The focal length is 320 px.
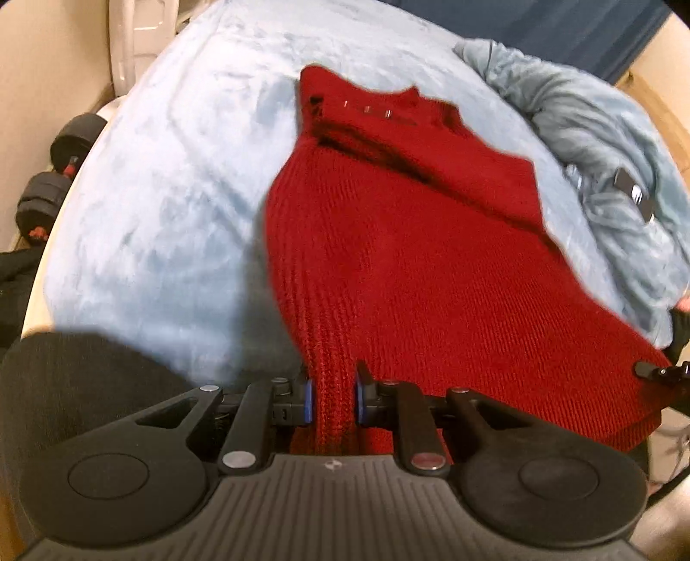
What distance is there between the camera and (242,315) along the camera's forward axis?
9.89 inches

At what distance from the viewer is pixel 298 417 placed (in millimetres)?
101

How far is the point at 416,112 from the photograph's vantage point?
1.487 ft

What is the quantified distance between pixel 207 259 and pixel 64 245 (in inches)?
5.81

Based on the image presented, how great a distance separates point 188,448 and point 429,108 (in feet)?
1.90

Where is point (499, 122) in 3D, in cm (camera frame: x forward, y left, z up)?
(67.0, -41.9, 43.2)

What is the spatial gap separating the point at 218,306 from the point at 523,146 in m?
0.80

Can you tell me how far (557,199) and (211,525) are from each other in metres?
0.81

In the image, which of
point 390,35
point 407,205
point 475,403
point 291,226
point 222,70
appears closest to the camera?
point 475,403

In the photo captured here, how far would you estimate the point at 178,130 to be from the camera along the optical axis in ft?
1.03

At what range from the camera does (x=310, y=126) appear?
35.3 cm

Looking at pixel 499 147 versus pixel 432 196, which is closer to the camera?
pixel 432 196

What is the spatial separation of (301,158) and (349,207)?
8.6 centimetres

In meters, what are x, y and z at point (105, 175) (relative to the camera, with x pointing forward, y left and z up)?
(0.260, 0.244, 0.122)

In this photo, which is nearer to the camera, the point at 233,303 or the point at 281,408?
the point at 281,408

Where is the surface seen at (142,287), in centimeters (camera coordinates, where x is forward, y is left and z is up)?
(22.7, 15.6, 0.3)

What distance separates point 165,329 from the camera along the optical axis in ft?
0.73

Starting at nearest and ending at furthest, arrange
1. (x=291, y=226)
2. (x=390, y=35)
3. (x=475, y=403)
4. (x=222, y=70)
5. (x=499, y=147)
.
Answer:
(x=475, y=403) < (x=291, y=226) < (x=222, y=70) < (x=499, y=147) < (x=390, y=35)

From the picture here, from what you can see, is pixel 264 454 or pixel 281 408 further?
pixel 281 408

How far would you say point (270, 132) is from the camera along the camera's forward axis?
35.3 cm

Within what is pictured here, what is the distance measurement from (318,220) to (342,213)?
1.05 inches

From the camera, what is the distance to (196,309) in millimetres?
240

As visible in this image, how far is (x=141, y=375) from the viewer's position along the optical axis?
7.86 inches
